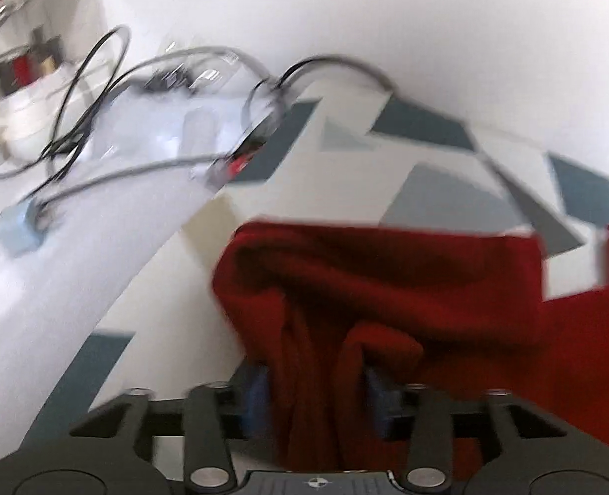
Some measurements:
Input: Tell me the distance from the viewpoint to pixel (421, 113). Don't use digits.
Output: Thirty-six centimetres
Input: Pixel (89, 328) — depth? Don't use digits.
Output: Nineteen centimetres
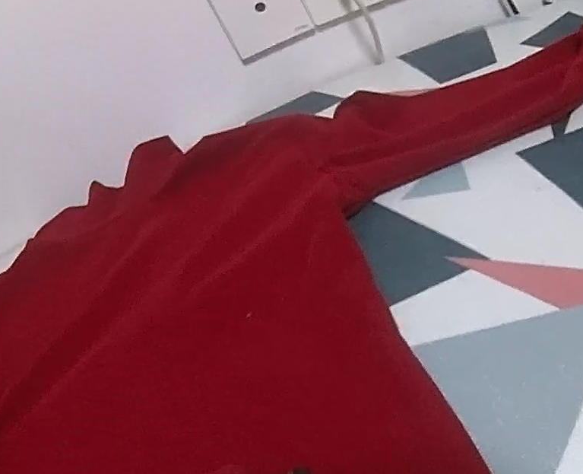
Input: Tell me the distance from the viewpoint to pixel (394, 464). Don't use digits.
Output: Nineteen centimetres
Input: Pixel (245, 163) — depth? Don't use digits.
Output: Forty-seven centimetres
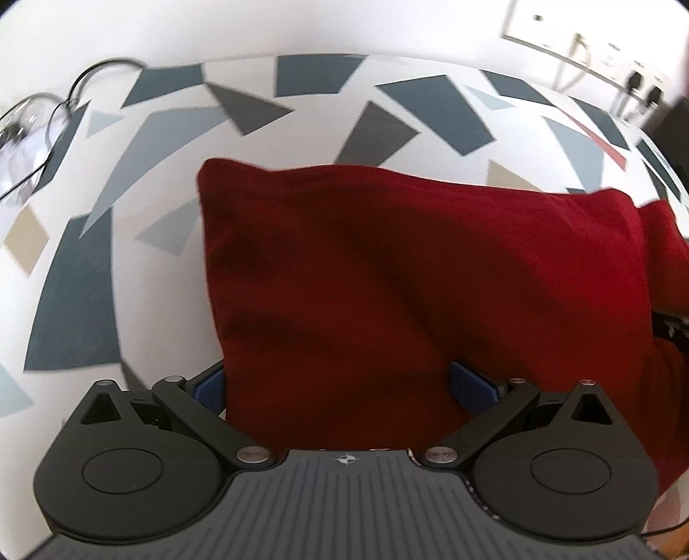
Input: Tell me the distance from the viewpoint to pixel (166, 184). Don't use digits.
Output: Twenty-one centimetres
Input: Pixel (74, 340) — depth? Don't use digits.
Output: Fifteen centimetres
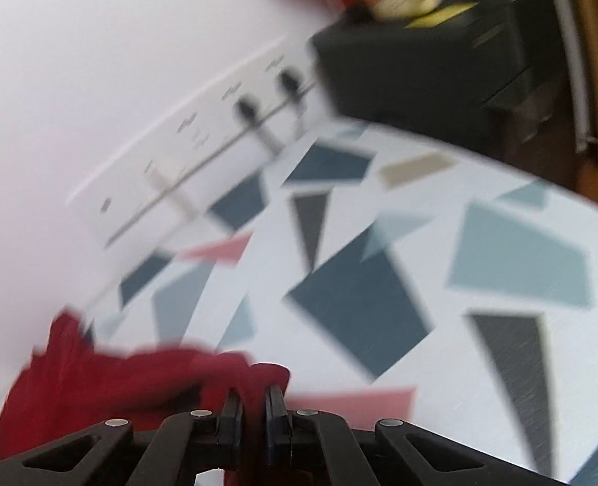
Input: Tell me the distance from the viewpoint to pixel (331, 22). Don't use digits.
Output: Fifty-nine centimetres
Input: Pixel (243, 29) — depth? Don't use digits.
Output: Fifty-four centimetres
